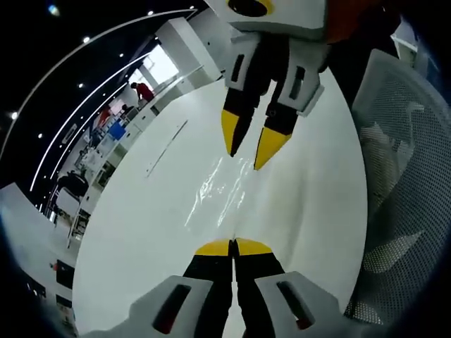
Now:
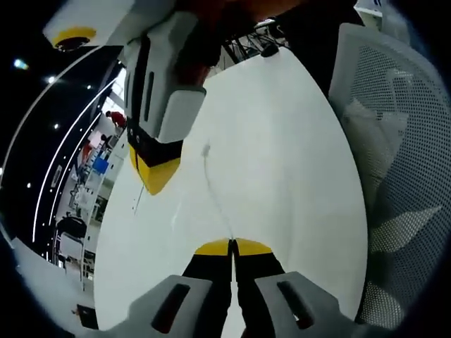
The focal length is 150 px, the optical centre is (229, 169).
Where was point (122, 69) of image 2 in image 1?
[157, 45]
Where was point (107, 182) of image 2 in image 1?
[120, 149]
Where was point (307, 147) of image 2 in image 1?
[327, 155]
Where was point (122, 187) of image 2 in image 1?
[135, 157]
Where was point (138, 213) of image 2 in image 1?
[149, 181]
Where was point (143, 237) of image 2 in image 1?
[149, 204]
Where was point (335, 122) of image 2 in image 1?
[355, 141]
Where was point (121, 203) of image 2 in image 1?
[132, 170]
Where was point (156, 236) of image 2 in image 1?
[164, 205]
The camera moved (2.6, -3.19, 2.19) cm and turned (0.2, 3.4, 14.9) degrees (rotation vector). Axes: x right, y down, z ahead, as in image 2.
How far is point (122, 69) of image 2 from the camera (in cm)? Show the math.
In image 1: (157, 45)
Lens distortion: too large to triangulate
Depth by eye ≈ 345.9 cm
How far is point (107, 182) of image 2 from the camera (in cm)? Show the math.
In image 1: (120, 149)
Lens distortion: too large to triangulate
Depth by eye ≈ 187.6 cm
